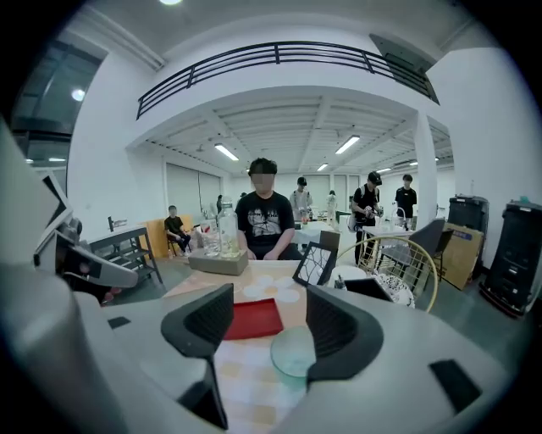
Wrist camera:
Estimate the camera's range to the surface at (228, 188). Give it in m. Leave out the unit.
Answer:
5.19
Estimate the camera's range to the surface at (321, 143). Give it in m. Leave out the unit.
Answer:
3.25
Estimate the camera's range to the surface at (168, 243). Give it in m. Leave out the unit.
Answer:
2.56
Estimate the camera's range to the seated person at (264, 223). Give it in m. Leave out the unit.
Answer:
0.99
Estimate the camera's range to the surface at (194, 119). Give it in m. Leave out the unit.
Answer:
1.74
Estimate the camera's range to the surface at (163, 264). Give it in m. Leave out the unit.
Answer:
2.02
